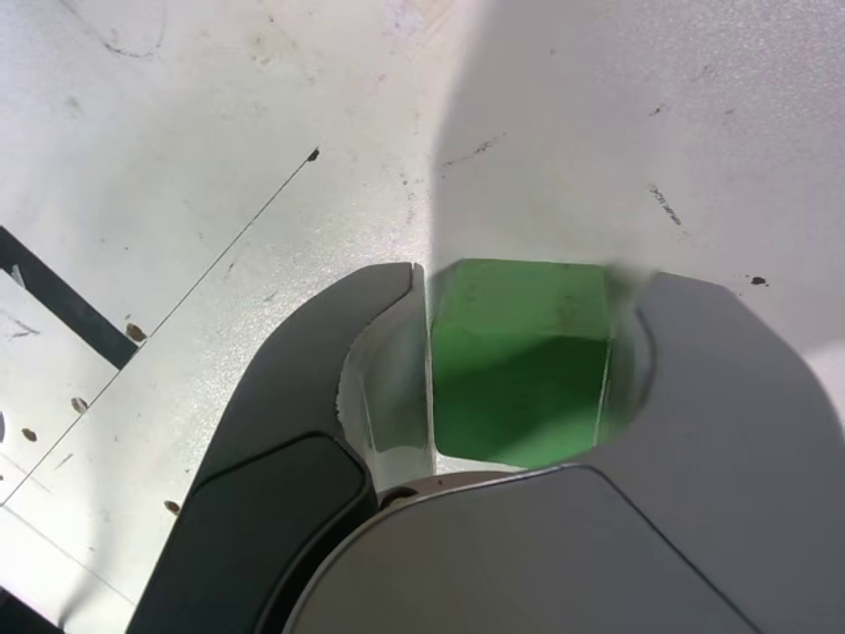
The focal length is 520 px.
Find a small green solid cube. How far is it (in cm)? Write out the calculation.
Location: (520, 333)
Edge pixels: (432, 359), (604, 368)
Size in pixels = √((604 − 432)² + (368 − 359)²) = 172 px
True size ≈ 3.6 cm
Distance from the camera = focal length × true size ÷ size in pixels = 520 × 3.6 ÷ 172 = 10.9 cm
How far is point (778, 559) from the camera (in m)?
0.05
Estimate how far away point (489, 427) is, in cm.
11.7
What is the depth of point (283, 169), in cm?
15.1
